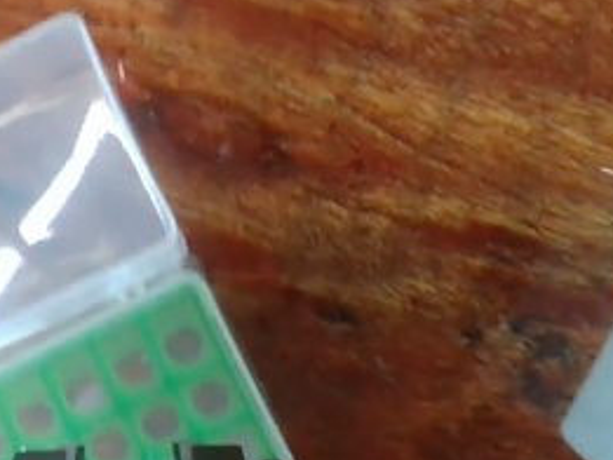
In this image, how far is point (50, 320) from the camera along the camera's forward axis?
1.041 ft

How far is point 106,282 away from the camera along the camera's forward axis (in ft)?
1.050

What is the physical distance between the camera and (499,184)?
1.498ft

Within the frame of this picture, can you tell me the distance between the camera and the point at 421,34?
0.449 m

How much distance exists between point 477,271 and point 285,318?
8.2 cm

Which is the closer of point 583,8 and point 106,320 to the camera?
point 106,320

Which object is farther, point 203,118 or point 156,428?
point 203,118

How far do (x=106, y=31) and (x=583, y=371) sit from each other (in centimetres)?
24.3

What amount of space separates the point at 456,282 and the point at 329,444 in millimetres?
86

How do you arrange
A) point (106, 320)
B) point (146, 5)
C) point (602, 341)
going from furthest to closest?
point (602, 341)
point (146, 5)
point (106, 320)

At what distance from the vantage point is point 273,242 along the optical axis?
17.71 inches

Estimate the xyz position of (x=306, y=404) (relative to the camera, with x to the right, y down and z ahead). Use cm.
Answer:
(-0.1, 7.3, 45.6)

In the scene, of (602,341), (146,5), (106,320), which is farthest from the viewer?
(602,341)

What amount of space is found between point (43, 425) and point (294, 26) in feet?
0.683

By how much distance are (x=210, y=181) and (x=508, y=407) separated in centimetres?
15.5

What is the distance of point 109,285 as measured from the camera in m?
0.319

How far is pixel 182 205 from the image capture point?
1.462 ft

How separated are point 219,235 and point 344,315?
0.203 feet

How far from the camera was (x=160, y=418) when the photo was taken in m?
0.315

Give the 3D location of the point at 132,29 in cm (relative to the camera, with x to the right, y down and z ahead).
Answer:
(-7.2, -8.4, 43.7)

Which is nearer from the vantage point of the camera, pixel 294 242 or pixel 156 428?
pixel 156 428

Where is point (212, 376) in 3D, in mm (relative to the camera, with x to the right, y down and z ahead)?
(-28, 43, 316)

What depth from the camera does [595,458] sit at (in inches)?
16.54
